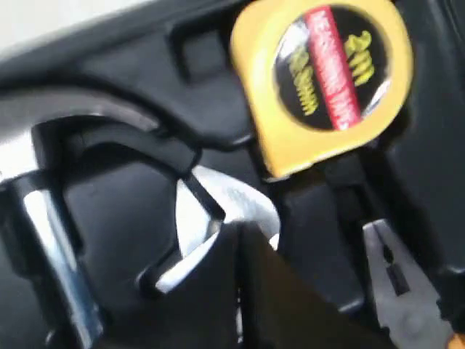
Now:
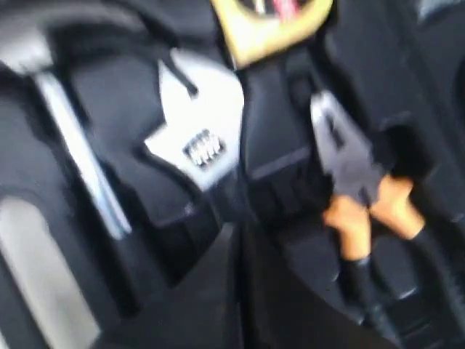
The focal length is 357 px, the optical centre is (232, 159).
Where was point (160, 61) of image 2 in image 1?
[176, 170]
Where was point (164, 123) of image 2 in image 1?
[177, 249]
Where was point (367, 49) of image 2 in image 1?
[438, 168]
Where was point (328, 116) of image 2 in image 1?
[386, 249]
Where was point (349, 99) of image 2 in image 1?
[413, 229]
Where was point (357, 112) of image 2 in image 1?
[423, 246]
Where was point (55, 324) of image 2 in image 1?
out of view
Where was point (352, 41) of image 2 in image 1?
[420, 157]
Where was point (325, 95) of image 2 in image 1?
[383, 222]
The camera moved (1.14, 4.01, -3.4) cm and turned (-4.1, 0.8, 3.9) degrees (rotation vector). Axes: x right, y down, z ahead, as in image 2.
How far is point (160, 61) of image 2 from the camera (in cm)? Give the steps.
Same point in image 1: (176, 170)
Lens distortion: small
With the camera's turn undone = (176, 170) rotated by (4.1, -0.8, -3.9) degrees = (171, 148)
Disparity in y = 148 − 61 = 87 px
Pixels from centre = 148 − 159 = -11 px
Depth = (focal length × move down − pixels from centre × move ahead) / disparity = (357 × 4.01 − (-11) × (-3.4)) / 87 = (1431.57 − 37.4) / 87 = 1394.17 / 87 = 16.0 cm
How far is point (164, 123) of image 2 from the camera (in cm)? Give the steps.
Same point in image 1: (177, 249)
Lens distortion: small
With the camera's turn undone = (177, 249) rotated by (4.1, -0.8, -3.9) degrees = (178, 226)
Disparity in y = 226 − 123 = 103 px
Pixels from centre = 226 − 159 = 67 px
Depth = (focal length × move down − pixels from centre × move ahead) / disparity = (357 × 4.01 − 67 × (-3.4)) / 103 = (1431.57 − (-227.8)) / 103 = 1659.37 / 103 = 16.1 cm
